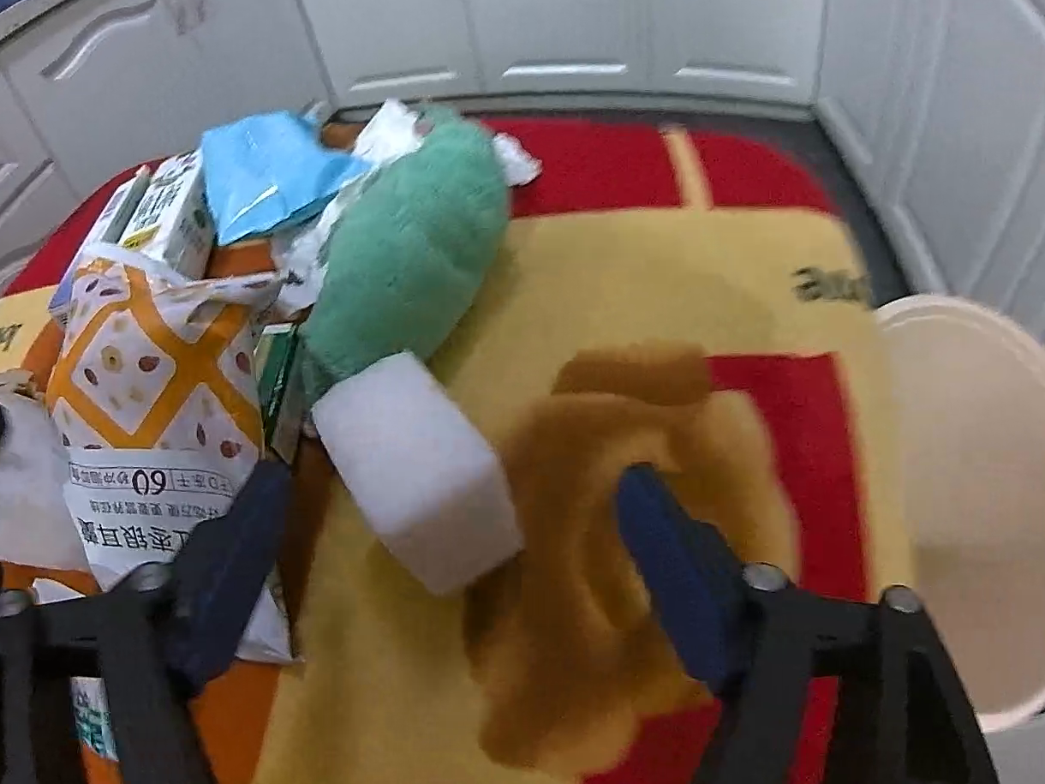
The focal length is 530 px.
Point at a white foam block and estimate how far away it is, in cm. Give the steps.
Position in the image: (419, 467)
Endpoints: (361, 512), (480, 434)
Span in the image = √((480 - 361)² + (512 - 434)²) = 142 px
Actual span ≈ 2.9 cm
Distance = focal length · actual span / span in the image = 530 · 2.9 / 142 = 10.8 cm
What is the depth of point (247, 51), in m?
1.055
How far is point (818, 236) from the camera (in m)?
0.197
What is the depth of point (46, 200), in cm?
63.1
